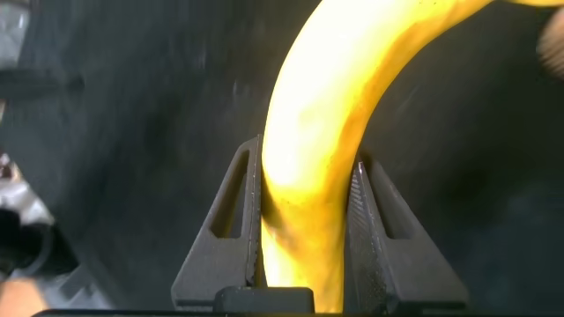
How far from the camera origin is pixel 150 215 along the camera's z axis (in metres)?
0.346

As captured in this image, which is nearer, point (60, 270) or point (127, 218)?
point (127, 218)

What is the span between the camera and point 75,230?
416mm

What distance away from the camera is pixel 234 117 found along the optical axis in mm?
291

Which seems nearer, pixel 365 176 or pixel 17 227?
pixel 365 176

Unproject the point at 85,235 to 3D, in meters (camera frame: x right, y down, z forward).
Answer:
(-0.277, 0.106, 0.404)

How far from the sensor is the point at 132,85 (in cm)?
37.0

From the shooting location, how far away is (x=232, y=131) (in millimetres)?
292

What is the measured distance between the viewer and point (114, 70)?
39.0 centimetres

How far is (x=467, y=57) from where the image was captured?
19.8 centimetres

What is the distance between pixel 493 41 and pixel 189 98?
0.914 feet

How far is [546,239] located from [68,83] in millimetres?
590

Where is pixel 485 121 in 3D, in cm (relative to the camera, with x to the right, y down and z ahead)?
(13.9, -2.7, 19.3)

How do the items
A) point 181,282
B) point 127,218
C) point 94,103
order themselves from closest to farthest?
1. point 181,282
2. point 127,218
3. point 94,103

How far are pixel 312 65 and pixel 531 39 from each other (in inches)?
7.26

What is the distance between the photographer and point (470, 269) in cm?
19.6

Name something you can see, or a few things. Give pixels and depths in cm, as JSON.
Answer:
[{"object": "banana", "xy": [326, 132], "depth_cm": 9.2}]

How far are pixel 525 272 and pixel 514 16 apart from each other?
16.7 cm
